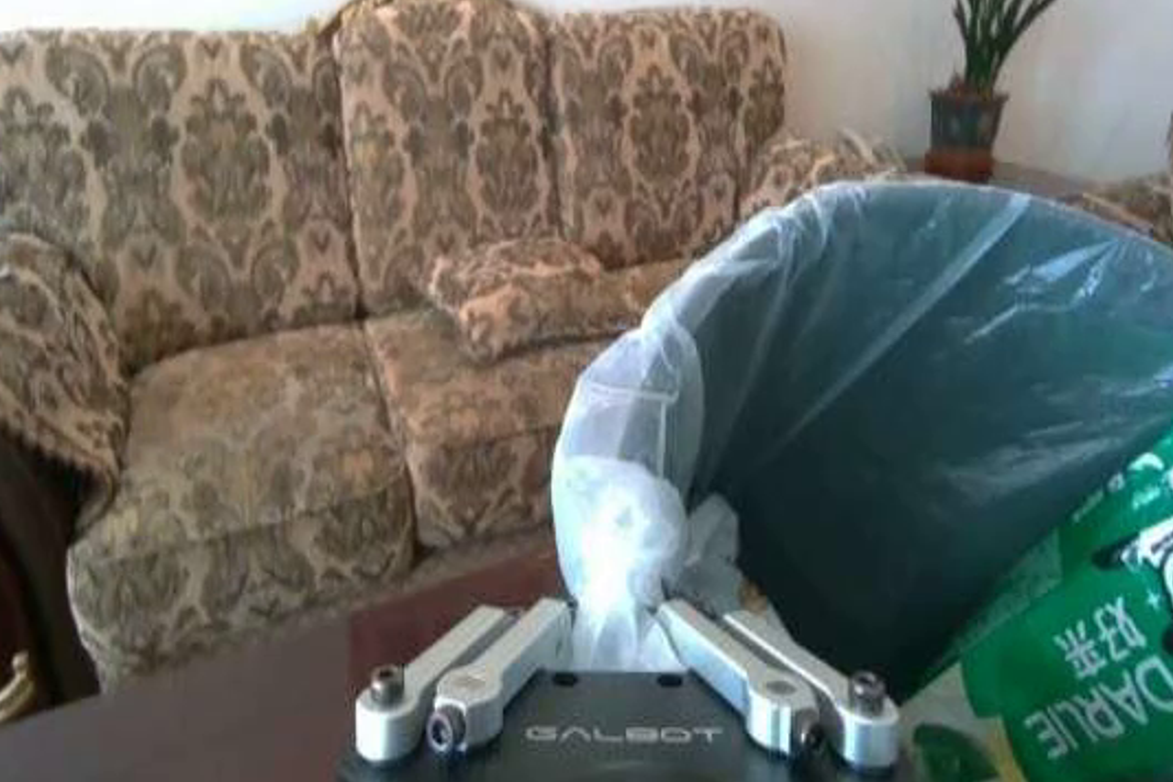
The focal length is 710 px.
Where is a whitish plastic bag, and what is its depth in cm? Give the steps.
Position in the image: (903, 370)
Endpoints: (714, 253), (996, 576)
Size in pixels = sqrt((996 - 714)**2 + (576 - 253)**2) = 429 px
Real size ~ 15.9 cm
Depth = focal length * real size / size in pixels = 710 * 15.9 / 429 = 26.3 cm
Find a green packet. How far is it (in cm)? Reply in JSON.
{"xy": [1106, 666], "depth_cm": 24.3}
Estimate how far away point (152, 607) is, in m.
1.107
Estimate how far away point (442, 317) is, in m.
1.673
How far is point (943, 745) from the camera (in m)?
0.278
